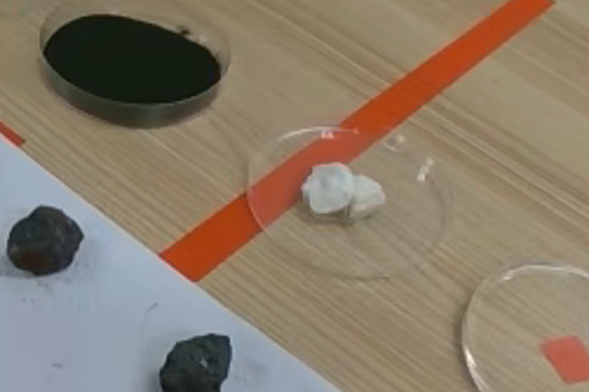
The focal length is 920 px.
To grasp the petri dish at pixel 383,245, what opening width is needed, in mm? 92 millimeters
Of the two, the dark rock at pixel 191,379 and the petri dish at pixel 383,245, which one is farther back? the petri dish
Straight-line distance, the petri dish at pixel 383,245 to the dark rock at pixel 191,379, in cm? 11.9 centimeters
